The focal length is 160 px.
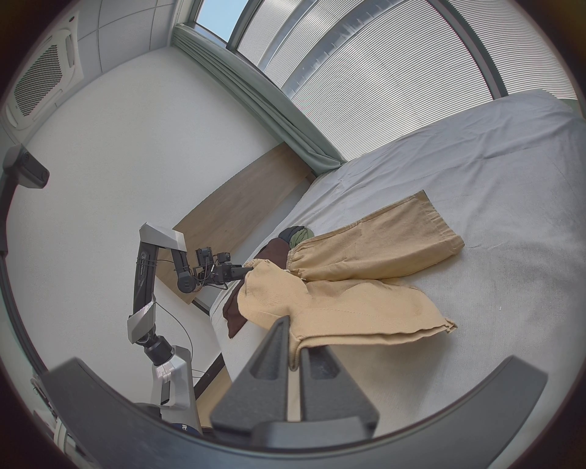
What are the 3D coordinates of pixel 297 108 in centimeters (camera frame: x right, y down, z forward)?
(4.0, -100.0, 104.7)

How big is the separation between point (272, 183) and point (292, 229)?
68.5cm

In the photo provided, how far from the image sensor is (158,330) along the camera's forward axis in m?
0.73

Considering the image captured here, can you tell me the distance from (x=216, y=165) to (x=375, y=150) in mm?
1156

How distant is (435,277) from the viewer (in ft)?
0.66

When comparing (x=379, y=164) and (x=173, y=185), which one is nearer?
(x=379, y=164)

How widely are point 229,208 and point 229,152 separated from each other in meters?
0.48

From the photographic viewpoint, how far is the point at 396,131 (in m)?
0.87

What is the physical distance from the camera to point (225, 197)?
41.30 inches

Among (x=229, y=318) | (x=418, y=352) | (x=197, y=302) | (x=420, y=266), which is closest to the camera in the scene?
(x=418, y=352)

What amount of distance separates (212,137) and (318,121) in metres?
0.87

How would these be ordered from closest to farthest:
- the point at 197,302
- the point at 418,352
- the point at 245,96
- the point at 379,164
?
the point at 418,352 → the point at 379,164 → the point at 197,302 → the point at 245,96

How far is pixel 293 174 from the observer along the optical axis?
4.466 ft

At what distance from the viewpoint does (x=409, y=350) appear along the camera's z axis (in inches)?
6.25

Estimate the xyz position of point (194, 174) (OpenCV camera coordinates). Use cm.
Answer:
(-69.0, -42.7, 97.7)

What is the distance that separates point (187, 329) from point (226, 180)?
1.07m

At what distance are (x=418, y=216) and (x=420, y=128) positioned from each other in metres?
0.86

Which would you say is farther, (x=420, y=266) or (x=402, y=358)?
(x=420, y=266)

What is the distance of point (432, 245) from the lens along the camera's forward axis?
0.696ft

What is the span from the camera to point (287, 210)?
1288 millimetres

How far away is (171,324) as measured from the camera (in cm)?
78.5

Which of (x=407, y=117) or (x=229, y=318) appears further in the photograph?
(x=407, y=117)

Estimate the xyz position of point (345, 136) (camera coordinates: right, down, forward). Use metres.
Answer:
(0.428, -0.795, 1.117)
